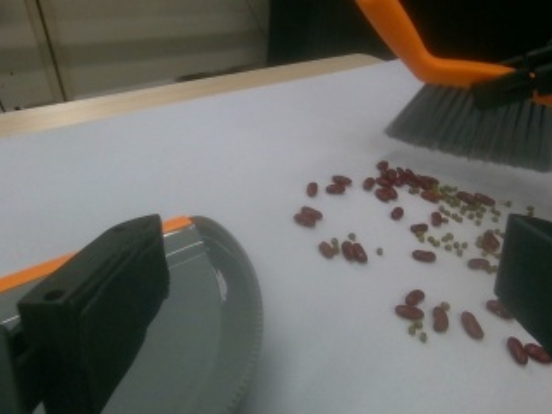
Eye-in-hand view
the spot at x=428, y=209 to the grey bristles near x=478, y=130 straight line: 84 millimetres
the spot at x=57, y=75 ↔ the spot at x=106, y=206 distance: 1283 millimetres
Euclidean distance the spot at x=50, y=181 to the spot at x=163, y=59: 1351 millimetres
